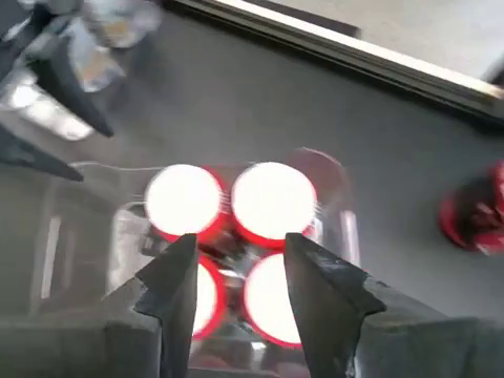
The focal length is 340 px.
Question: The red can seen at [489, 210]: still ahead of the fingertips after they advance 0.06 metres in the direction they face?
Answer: Yes.

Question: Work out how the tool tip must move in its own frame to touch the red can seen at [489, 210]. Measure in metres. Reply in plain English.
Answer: Go 0.201 metres to the right, 0.047 metres down and 0.135 metres forward.

